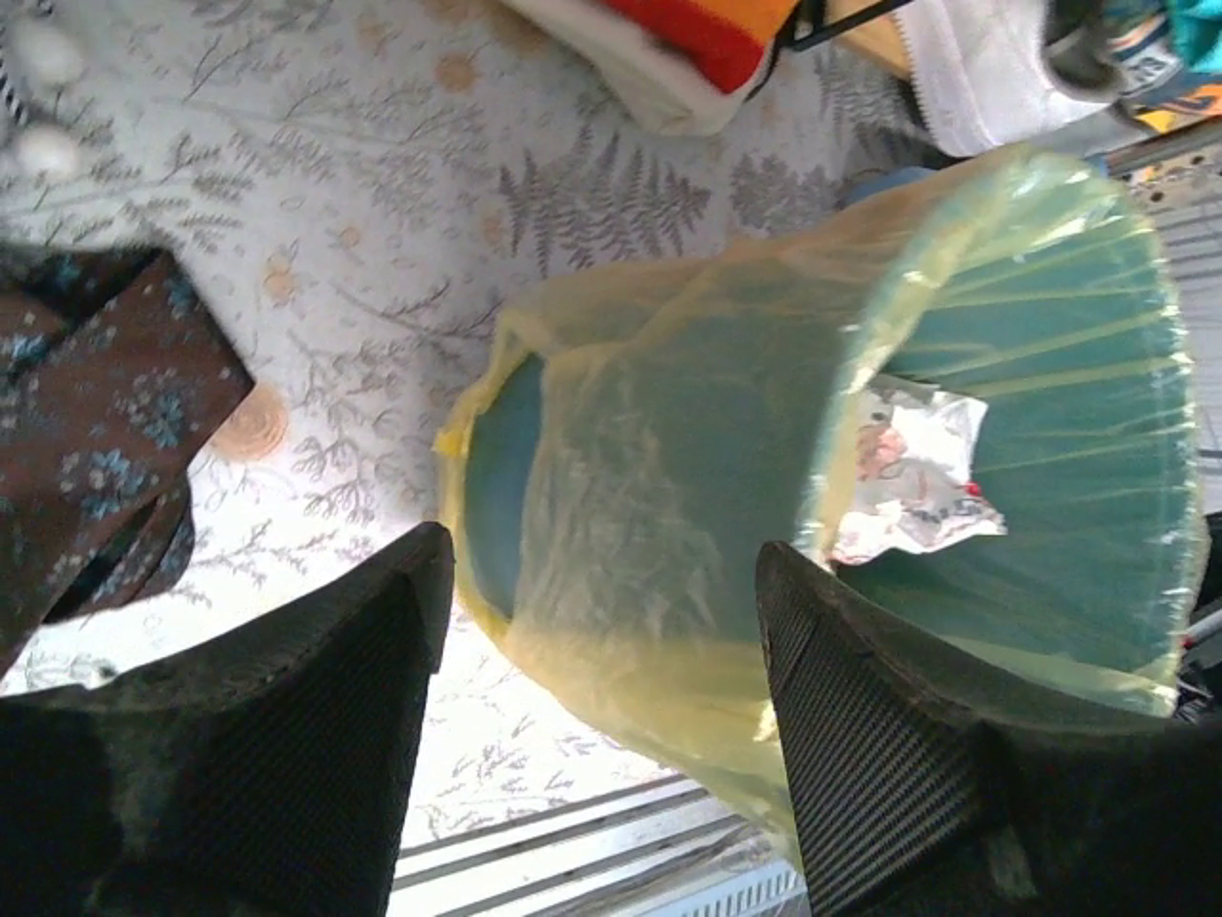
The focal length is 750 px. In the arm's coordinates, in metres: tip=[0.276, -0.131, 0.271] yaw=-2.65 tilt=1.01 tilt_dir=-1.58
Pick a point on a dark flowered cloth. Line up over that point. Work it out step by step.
Dark flowered cloth: pixel (121, 373)
Going straight down, the gripper lands at: (275, 472)
Error right in the image ≈ -0.065 m
Error up in the image ≈ 0.044 m
Image right, in the arm's axes = (cos(yaw), sin(yaw)) = (cos(-2.65), sin(-2.65)) = (-0.882, -0.472)
Image up, in the arm's axes = (-sin(yaw), cos(yaw)) = (0.472, -0.882)
Move = error right * image right + error up * image up = -0.065 * (-0.882, -0.472) + 0.044 * (0.472, -0.882) = (0.078, -0.008) m
Target = tip + move = (0.276, -0.131) + (0.078, -0.008) = (0.354, -0.139) m
Distance to move = sqrt(0.078^2 + (-0.008)^2) = 0.078 m
Lined up already (within 0.02 m)? 0.078 >= 0.02, so no
